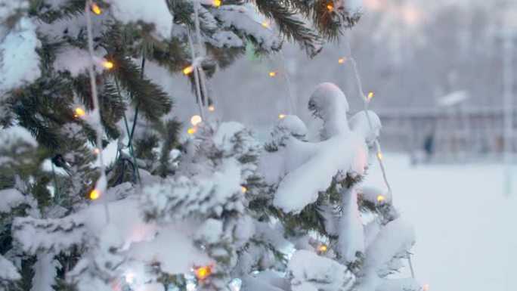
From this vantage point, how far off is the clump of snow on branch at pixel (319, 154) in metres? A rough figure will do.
1.4 m.
